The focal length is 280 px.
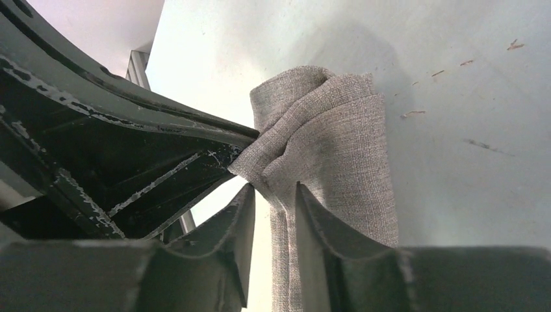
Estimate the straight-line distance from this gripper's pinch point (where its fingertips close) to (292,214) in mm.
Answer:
18

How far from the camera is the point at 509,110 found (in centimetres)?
10.4

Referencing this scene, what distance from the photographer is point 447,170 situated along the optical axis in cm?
12.0

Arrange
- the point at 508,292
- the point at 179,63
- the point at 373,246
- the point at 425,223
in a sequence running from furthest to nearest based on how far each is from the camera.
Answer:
the point at 179,63
the point at 425,223
the point at 373,246
the point at 508,292

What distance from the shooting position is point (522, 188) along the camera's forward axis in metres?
0.10

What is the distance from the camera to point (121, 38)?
0.47 m

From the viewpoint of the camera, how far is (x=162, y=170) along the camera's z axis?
0.13m

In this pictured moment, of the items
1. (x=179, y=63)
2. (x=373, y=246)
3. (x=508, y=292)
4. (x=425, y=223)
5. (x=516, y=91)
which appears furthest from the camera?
(x=179, y=63)

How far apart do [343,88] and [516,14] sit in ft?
0.22

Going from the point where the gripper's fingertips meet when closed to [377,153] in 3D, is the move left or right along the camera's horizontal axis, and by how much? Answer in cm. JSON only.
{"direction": "right", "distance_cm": 4.7}

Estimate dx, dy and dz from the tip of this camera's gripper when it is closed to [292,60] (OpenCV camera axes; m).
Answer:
(0.012, -0.082, 0.041)

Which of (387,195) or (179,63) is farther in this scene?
(179,63)

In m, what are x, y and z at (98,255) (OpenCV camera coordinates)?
(-0.021, 0.012, 0.032)

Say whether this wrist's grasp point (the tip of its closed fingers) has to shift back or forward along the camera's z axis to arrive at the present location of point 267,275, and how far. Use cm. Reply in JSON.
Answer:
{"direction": "forward", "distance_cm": 6.8}

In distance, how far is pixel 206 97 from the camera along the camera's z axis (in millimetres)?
286

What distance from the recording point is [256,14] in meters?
0.22

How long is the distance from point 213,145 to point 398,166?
0.09 meters

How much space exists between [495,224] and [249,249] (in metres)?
0.10

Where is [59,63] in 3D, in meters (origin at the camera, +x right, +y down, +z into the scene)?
(-0.075, -0.032, 0.095)

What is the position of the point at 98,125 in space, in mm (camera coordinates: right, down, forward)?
(-64, -11, 99)

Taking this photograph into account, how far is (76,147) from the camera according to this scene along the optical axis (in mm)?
101

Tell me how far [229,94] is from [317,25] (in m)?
0.11

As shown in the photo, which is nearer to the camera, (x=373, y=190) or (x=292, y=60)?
(x=373, y=190)

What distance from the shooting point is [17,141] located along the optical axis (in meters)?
0.08

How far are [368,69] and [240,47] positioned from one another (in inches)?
5.05

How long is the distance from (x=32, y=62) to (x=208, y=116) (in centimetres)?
6.8

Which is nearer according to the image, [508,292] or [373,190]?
[508,292]
